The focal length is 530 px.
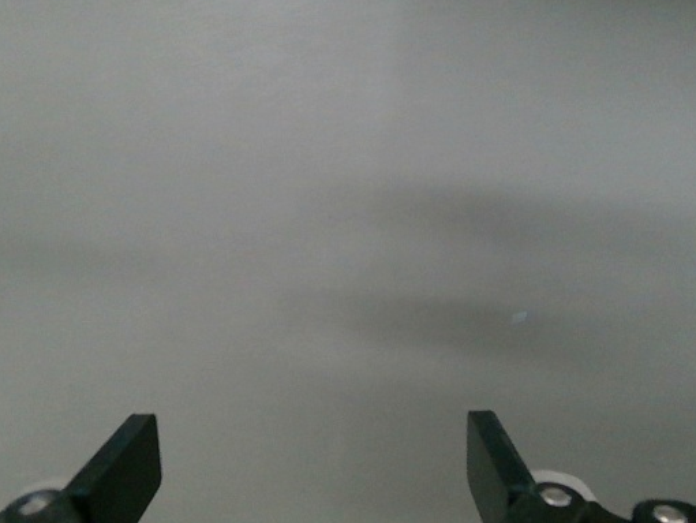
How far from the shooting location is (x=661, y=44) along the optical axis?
14.27 inches

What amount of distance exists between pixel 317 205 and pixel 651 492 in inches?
15.45

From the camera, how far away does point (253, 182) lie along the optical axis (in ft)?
1.350

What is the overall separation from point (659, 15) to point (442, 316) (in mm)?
267

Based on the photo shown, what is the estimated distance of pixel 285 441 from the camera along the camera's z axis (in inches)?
19.05

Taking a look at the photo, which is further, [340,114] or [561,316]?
[561,316]

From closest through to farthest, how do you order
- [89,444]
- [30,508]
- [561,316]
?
[30,508] < [561,316] < [89,444]

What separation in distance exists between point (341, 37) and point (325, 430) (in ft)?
1.079

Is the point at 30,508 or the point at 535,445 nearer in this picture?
the point at 30,508

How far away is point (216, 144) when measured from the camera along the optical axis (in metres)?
0.404

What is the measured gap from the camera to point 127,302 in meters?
0.451

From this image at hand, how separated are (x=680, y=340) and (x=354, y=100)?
326 mm

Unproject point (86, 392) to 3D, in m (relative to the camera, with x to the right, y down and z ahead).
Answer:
(-0.238, 0.119, 0.482)

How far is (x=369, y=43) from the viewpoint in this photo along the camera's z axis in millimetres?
375

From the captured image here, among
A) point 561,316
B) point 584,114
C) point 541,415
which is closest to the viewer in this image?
point 584,114

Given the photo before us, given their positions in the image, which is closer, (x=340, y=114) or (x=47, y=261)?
(x=340, y=114)

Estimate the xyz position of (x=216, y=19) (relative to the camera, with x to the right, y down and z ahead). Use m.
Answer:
(-0.095, -0.175, 0.376)

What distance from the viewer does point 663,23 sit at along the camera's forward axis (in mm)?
358

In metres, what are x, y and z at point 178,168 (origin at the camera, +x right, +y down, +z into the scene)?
(-0.133, -0.073, 0.412)

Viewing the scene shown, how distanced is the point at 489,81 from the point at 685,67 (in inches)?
5.40

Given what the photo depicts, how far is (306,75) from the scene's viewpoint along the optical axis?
38.5 cm

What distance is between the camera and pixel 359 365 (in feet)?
1.492

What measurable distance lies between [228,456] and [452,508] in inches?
8.38
